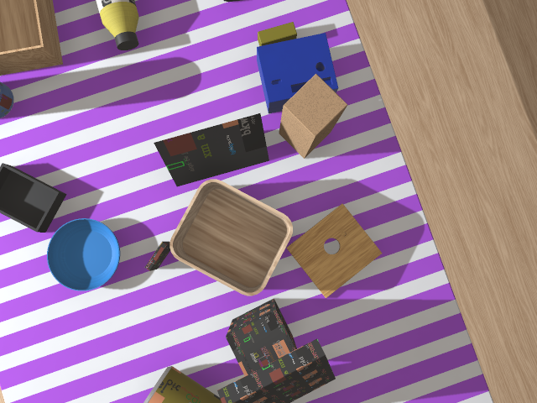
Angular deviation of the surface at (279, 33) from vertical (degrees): 89°
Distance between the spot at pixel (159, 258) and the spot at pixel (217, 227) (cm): 9.2cm
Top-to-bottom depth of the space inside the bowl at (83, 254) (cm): 2.1cm
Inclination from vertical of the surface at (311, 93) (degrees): 90°
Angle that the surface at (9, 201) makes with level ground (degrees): 0°
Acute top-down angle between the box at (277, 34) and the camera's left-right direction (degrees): 17°
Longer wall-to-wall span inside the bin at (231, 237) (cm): 12.3cm
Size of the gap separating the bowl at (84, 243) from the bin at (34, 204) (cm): 2.0cm
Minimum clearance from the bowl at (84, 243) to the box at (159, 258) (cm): 4.1cm
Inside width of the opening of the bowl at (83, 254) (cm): 9.4cm
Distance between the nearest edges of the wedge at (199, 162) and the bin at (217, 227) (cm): 1.5cm
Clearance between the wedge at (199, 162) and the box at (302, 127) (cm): 2.4cm
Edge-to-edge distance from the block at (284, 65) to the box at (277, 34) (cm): 1.4cm
